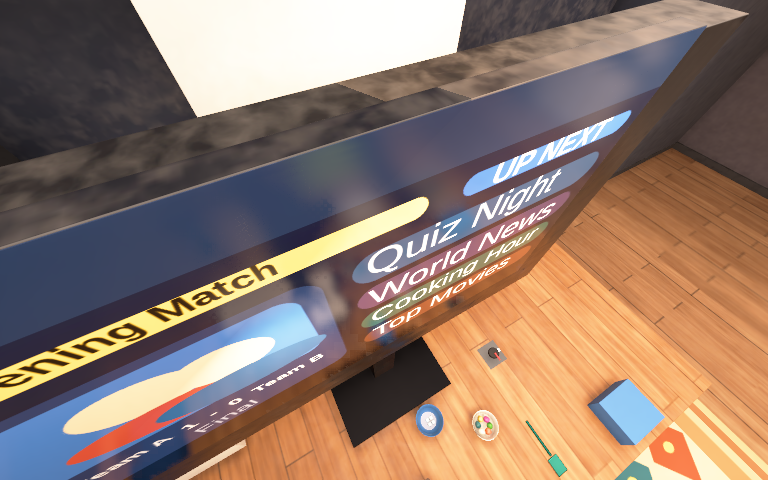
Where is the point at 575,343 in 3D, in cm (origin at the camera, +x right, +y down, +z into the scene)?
(98.7, 53.4, 145.1)

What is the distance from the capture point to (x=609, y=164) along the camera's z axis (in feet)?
2.35

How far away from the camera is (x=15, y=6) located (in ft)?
1.53

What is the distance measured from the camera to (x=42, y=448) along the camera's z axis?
1.173 feet

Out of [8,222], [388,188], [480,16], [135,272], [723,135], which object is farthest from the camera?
[723,135]

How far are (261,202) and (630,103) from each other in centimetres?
59.9

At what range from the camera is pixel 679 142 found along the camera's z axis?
11.724 feet

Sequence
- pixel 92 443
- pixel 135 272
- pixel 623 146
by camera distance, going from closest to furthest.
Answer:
pixel 135 272 < pixel 92 443 < pixel 623 146

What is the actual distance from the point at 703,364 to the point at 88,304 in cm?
334.6

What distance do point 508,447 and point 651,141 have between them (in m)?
3.59

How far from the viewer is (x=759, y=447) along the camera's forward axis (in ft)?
5.94

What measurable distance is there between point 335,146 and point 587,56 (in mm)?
340

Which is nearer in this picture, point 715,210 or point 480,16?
point 480,16

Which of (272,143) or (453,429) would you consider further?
(453,429)

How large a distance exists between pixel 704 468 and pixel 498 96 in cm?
281.7

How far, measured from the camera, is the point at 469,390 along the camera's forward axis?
1324 millimetres

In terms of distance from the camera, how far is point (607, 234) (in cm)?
281.5

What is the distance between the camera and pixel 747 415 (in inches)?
75.29

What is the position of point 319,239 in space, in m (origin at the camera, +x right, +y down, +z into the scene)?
(-0.075, -0.001, 0.328)

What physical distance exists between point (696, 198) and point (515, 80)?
4341 mm

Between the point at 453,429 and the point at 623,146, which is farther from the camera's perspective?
the point at 453,429

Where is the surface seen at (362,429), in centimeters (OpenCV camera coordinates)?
(-9.2, 80.9, 120.1)

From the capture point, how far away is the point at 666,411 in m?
1.27
